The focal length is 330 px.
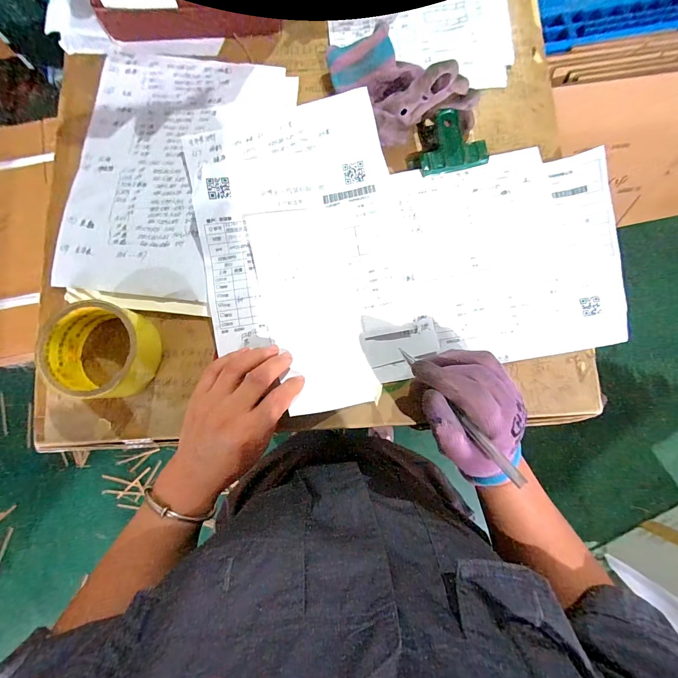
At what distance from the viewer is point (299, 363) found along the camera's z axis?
0.333 metres

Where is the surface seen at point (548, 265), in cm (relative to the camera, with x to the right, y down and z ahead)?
(22.8, -8.0, 35.5)

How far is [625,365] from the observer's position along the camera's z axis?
1363mm

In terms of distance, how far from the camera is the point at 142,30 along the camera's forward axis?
1.286ft

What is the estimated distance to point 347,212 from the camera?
13.79 inches

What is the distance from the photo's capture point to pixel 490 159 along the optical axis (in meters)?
0.363

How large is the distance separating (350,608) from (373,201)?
1.139 ft

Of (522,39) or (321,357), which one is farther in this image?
(522,39)

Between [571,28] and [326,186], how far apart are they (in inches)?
42.93

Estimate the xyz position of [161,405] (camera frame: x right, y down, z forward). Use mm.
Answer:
(-181, 68, 332)

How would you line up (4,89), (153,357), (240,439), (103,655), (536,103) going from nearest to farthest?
1. (103,655)
2. (240,439)
3. (153,357)
4. (536,103)
5. (4,89)

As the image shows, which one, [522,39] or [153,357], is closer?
[153,357]

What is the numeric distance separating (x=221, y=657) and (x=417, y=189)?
413 millimetres

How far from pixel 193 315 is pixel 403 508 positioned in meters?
0.279

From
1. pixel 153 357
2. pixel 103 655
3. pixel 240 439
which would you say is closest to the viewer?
pixel 103 655

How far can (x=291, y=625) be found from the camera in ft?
0.627

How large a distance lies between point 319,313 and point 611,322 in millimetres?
310

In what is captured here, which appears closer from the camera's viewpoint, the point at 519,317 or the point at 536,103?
the point at 519,317

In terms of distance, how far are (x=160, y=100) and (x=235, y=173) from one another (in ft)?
0.491

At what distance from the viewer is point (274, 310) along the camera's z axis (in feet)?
1.110

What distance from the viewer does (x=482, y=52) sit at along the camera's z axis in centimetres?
38.7

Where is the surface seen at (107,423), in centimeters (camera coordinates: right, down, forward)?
(-23.2, 8.4, 32.5)

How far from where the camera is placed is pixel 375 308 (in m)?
0.335
